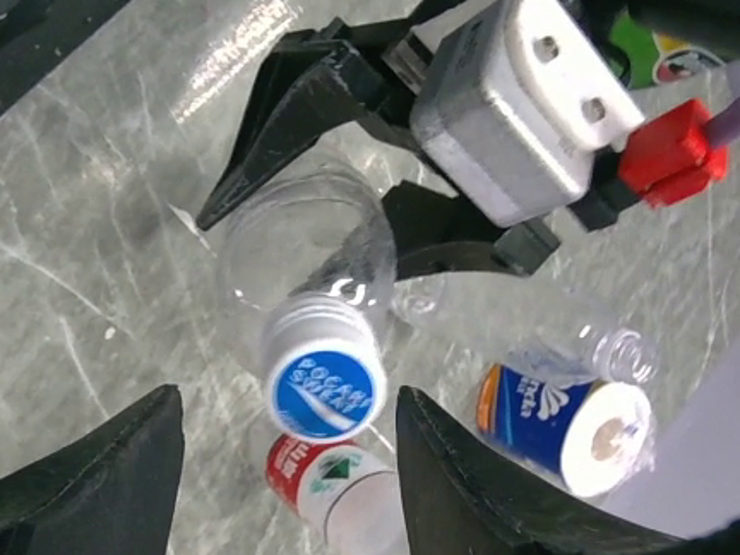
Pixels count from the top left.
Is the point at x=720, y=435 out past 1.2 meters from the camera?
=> no
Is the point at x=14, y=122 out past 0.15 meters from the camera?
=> yes
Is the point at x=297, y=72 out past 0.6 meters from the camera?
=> no
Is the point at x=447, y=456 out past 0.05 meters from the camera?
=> yes
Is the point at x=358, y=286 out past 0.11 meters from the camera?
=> yes
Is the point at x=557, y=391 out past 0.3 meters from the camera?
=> yes
